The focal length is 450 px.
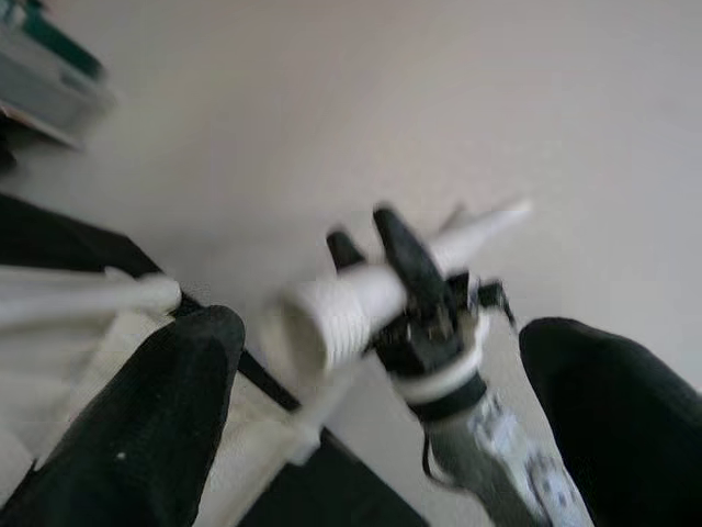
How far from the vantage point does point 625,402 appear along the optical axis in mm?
70

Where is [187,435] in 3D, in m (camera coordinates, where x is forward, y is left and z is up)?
(0.069, 0.026, -0.026)

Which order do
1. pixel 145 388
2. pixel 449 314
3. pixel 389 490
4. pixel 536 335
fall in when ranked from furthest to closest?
pixel 389 490 > pixel 449 314 > pixel 536 335 > pixel 145 388

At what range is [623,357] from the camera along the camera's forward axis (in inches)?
2.95

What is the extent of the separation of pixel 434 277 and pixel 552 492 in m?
0.157

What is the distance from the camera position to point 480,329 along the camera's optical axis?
0.299 metres

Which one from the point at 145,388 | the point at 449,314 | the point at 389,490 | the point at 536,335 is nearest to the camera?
the point at 145,388

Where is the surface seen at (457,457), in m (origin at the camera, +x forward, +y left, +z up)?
(0.296, -0.067, -0.127)

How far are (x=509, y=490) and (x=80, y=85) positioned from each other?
1.089 meters

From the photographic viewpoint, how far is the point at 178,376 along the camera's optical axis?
0.228 ft

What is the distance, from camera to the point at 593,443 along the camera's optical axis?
0.246 feet

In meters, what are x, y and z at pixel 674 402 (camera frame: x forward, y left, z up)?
(0.066, -0.046, -0.020)

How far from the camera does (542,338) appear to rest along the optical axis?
0.310 ft

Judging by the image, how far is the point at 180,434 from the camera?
0.222ft

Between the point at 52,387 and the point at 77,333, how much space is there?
0.351 ft

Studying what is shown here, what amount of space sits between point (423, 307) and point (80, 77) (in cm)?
101.1

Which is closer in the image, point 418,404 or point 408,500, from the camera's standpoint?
point 418,404

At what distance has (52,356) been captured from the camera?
438 mm

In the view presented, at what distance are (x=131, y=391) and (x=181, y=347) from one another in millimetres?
11

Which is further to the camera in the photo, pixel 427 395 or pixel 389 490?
pixel 389 490

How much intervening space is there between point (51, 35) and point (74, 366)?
798 millimetres

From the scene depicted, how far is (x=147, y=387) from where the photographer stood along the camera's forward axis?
0.217 ft

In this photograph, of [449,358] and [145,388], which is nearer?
[145,388]
